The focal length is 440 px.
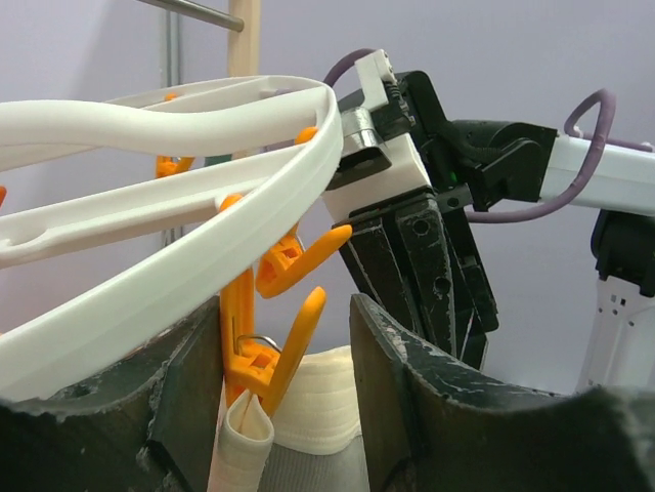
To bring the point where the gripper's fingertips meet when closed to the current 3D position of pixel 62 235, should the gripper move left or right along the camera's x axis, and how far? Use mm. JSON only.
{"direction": "left", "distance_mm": 74}

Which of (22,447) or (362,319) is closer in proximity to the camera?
(22,447)

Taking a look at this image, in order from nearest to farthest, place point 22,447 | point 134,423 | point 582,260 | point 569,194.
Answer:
point 22,447, point 134,423, point 569,194, point 582,260

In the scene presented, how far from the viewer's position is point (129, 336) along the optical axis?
98mm

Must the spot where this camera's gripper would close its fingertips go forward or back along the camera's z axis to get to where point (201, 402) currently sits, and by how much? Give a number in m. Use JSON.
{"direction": "back", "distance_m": 0.049}

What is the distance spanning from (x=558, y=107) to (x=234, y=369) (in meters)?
0.699

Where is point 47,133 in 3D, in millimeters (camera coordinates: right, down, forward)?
(-121, -48, 181)

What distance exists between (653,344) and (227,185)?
517mm

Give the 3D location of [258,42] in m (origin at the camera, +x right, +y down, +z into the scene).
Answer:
(-0.059, -0.171, 0.367)

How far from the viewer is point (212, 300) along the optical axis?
12.8 centimetres

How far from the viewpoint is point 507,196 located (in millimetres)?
330

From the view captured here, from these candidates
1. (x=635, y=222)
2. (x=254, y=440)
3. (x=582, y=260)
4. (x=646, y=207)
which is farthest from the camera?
(x=582, y=260)

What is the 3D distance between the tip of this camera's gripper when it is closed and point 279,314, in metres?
0.843

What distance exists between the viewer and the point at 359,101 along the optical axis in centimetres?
22.4

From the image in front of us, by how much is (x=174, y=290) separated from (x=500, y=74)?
0.700m

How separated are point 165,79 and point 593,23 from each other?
0.704 m

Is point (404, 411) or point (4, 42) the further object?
point (4, 42)

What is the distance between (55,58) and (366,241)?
0.697 m

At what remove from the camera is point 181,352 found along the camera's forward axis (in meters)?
0.091

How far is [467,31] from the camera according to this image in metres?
0.672

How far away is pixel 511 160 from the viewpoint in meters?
0.318

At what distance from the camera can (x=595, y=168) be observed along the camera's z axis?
1.179 ft

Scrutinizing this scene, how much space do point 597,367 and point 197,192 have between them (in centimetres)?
53.0

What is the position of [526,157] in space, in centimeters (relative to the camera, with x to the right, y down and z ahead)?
(13.9, -6.2, 32.2)

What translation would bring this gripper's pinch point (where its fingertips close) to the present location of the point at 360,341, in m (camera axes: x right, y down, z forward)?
(0.022, 0.007, -0.027)

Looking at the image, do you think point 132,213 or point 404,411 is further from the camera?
point 132,213

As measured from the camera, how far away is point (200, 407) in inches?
3.88
